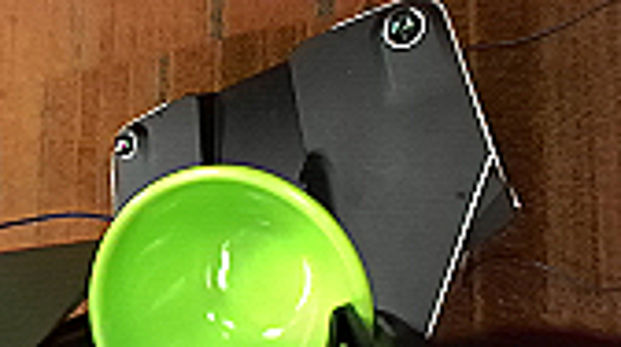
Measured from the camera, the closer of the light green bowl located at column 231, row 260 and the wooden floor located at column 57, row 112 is the light green bowl.
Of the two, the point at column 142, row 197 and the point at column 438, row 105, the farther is the point at column 438, row 105.
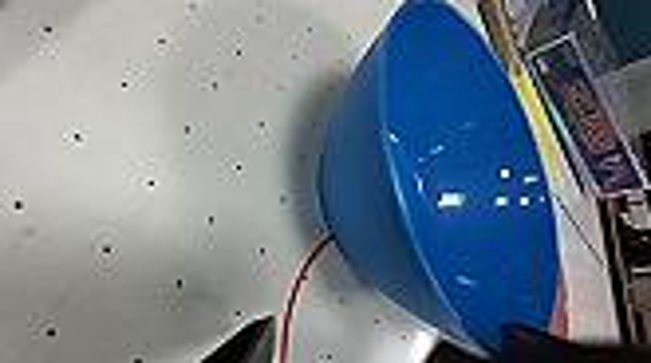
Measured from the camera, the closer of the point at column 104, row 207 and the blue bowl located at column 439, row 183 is the point at column 104, row 207.
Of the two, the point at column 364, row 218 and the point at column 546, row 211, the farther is the point at column 546, row 211.
